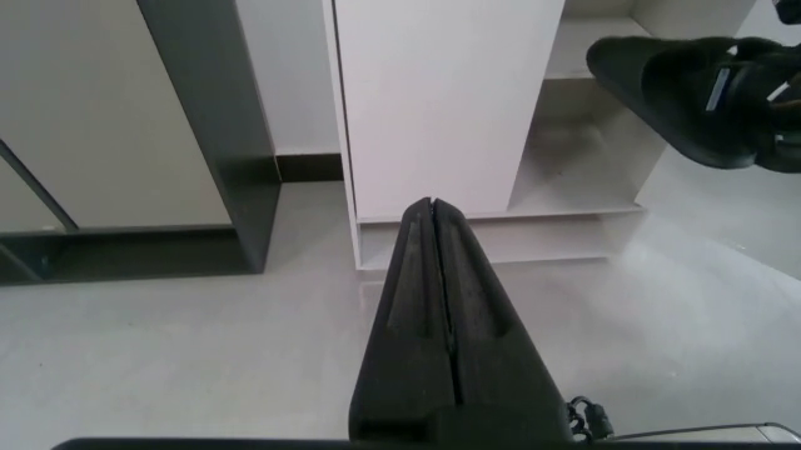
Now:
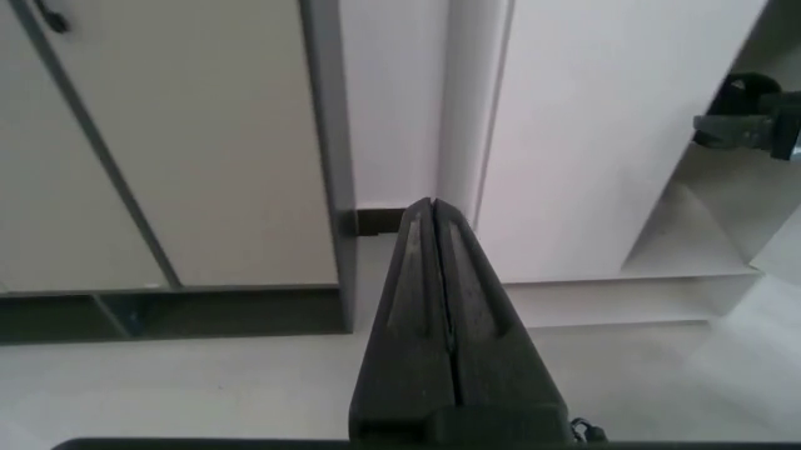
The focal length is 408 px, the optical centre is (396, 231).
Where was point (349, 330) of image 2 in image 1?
[259, 270]
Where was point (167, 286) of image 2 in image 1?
[62, 228]
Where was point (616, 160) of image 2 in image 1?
[475, 94]
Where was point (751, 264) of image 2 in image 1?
[636, 201]
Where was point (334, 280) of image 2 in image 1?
[228, 220]
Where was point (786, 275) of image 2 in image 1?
[663, 210]
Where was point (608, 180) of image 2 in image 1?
[473, 115]
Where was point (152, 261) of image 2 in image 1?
[41, 204]
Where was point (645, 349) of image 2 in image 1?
[542, 285]
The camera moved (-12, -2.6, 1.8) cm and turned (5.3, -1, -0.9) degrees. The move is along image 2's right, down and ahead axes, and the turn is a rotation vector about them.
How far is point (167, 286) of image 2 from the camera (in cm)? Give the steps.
Same point in image 1: (62, 228)
Lens distortion: small
Corrected for the turn = (62, 228) rotated by (-5.3, 1, 0.9) degrees = (73, 260)
Parallax in x = 73 - 167 = -94 px
Pixels from centre = 73 - 396 = -323 px
Depth = (focal length * move right - pixels from centre * move ahead) / parallax = (408 * (-12) - (-323) * 1.8) / (-94) = (-4896 - (-581.4)) / (-94) = -4314.6 / (-94) = 45.9 cm
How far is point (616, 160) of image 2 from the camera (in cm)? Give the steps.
Same point in image 1: (475, 94)
Lens distortion: small
Corrected for the turn = (475, 94) rotated by (-5.3, 1, 0.9) degrees = (482, 136)
Parallax in x = 482 - 616 = -134 px
Pixels from centre = 482 - 396 = 86 px
Depth = (focal length * move right - pixels from centre * move ahead) / parallax = (408 * (-12) - 86 * 1.8) / (-134) = (-4896 - 154.8) / (-134) = -5050.8 / (-134) = 37.7 cm
